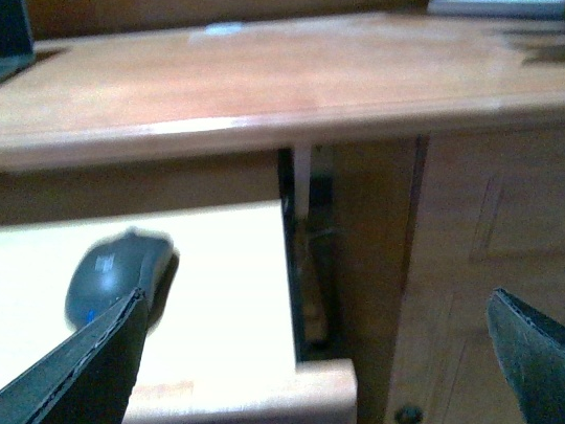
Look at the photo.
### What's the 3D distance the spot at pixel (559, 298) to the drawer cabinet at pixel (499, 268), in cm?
Roughly 9.6 cm in a straight line.

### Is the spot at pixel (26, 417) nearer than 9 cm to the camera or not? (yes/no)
yes

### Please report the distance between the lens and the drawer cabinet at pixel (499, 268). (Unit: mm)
Around 437 mm.

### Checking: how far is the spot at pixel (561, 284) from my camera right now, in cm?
It's 45.3 cm away.

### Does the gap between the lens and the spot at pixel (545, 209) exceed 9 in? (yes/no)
yes

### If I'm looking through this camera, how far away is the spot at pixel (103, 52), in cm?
Roughly 59.8 cm.

